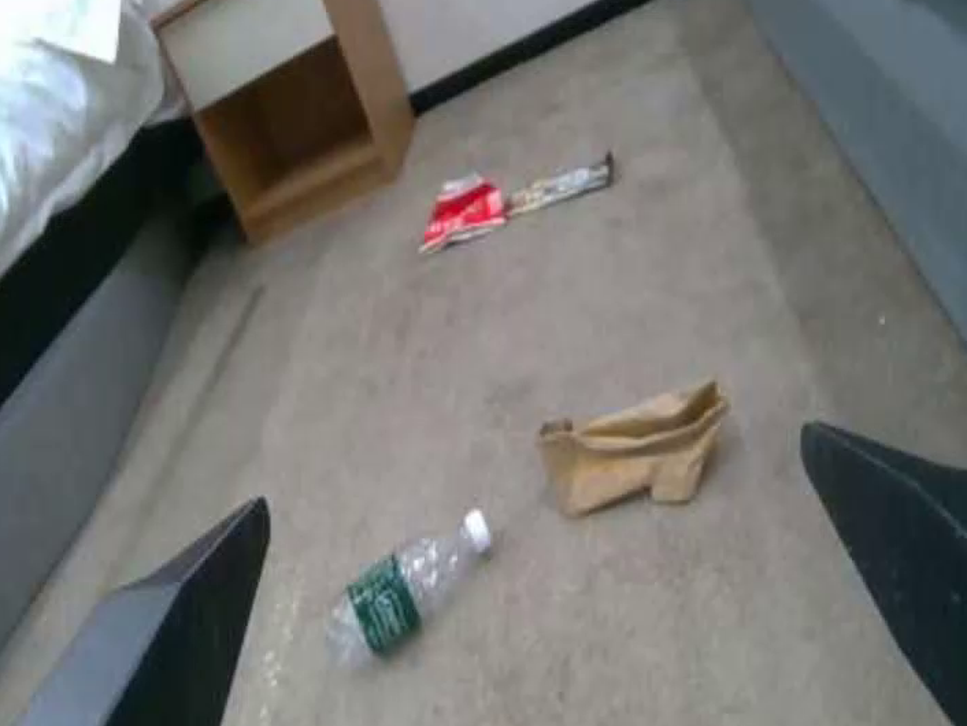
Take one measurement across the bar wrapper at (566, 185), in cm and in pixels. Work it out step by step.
Actual size ≈ 18.9 cm
Edge pixels: (508, 208), (614, 167)
Size in the image = √((614 − 508)² + (208 − 167)²) = 114 px
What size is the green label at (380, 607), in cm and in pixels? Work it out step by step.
Actual size ≈ 5.4 cm
Edge pixels: (356, 617), (411, 595)
Size in the image = √((411 − 356)² + (617 − 595)²) = 59 px
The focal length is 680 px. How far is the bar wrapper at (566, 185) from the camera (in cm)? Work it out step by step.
Depth = focal length × actual size / size in the image = 680 × 18.9 / 114 = 112.7 cm
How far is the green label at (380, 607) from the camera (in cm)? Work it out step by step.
Depth = focal length × actual size / size in the image = 680 × 5.4 / 59 = 62.2 cm
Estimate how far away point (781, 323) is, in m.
0.737
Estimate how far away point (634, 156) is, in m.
1.136
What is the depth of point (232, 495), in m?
0.963
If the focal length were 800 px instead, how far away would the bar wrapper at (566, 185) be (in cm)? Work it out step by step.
Depth = focal length × actual size / size in the image = 800 × 18.9 / 114 = 132.6 cm
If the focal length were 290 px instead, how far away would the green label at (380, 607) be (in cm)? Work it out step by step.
Depth = focal length × actual size / size in the image = 290 × 5.4 / 59 = 26.5 cm
